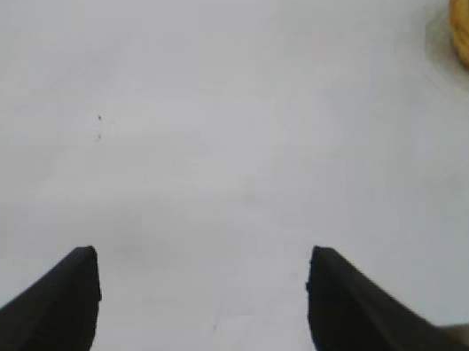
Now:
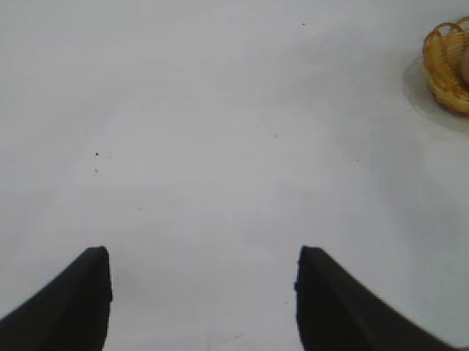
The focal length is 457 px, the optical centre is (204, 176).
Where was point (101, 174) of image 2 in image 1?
[104, 138]
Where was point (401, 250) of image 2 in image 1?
[415, 221]
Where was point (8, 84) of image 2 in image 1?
[3, 39]
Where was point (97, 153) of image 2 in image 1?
[99, 116]
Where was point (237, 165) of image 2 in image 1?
[246, 129]
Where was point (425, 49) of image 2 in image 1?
[451, 2]
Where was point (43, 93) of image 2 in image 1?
[41, 49]
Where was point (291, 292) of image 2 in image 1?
[300, 263]
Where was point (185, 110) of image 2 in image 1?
[192, 69]
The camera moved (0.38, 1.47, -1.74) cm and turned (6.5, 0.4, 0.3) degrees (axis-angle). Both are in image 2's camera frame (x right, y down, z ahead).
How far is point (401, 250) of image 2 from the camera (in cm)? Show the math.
Match in image 1: (415, 221)
Lens distortion: small
With the camera's turn undone = (415, 221) rotated by (-6.5, -0.4, -0.3) degrees = (415, 273)
Parallax in y = 273 − 250 = 23 px
Pixels from centre = 273 − 176 = 97 px
Depth = (focal length × move down − pixels from centre × move ahead) / parallax = (457 × 1.47 − 97 × (-1.74)) / 23 = (671.79 − (-168.78)) / 23 = 840.57 / 23 = 36.5 cm
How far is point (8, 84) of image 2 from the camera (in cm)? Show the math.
Match in image 1: (3, 39)
Lens distortion: small
With the camera's turn undone = (3, 39) rotated by (-6.5, -0.4, -0.3) degrees = (4, 95)
Parallax in y = 95 − 84 = 11 px
Pixels from centre = 95 − 176 = -81 px
Depth = (focal length × move down − pixels from centre × move ahead) / parallax = (457 × 1.47 − (-81) × (-1.74)) / 11 = (671.79 − 140.94) / 11 = 530.85 / 11 = 48.3 cm
